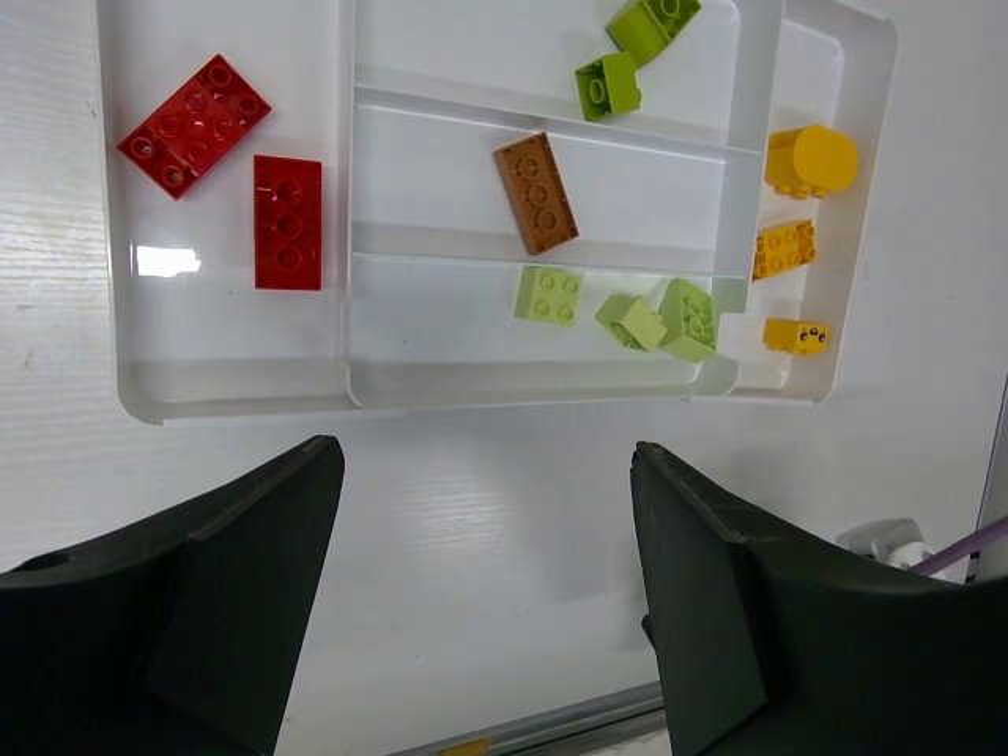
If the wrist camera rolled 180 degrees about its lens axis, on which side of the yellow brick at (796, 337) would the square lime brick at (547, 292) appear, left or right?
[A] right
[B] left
[A]
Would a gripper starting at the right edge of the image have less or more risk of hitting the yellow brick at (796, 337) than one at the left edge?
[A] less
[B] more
[B]
